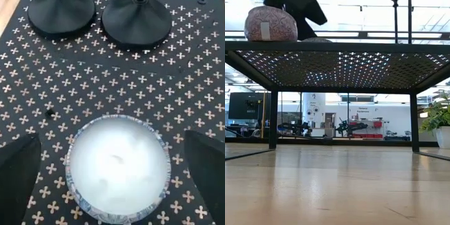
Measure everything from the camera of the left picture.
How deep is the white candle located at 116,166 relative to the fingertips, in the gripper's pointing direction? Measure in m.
0.017 metres
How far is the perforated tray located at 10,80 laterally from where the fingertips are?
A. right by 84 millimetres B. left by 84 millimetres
B. left by 84 millimetres
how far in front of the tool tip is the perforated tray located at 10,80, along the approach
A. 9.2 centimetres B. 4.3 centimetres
A. 9.2 centimetres
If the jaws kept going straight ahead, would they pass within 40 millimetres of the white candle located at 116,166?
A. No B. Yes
B. Yes
